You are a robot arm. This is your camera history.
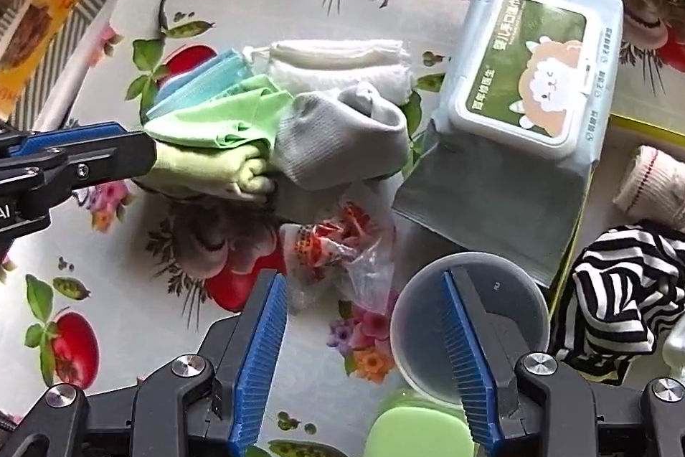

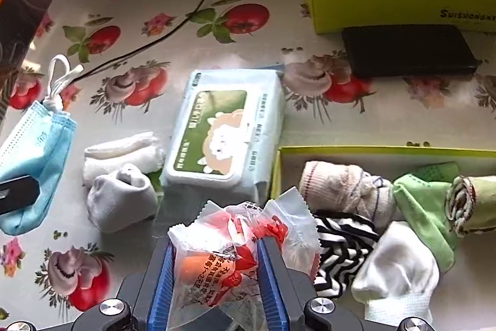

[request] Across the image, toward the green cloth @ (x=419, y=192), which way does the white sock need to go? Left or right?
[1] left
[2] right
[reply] 2
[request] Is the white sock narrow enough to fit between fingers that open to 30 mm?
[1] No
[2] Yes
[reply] 1
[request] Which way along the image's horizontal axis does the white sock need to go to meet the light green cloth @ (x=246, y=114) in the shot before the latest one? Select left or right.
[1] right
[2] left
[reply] 2
